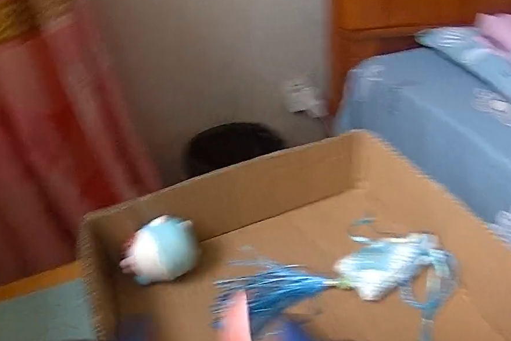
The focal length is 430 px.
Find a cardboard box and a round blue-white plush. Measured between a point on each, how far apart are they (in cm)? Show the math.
Cardboard box: pixel (290, 205), depth ~ 38.3 cm
Round blue-white plush: pixel (164, 247), depth ~ 31.3 cm
Offset in the image plane ~ 10.9 cm
Depth offset = 38.3 - 31.3 = 7.0 cm
Distance = sqrt(offset in the image plane**2 + depth offset**2) = sqrt(10.9**2 + 7.0**2) = 13.0 cm
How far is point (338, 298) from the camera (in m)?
0.30
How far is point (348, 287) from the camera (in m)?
0.30
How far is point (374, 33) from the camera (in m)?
0.96
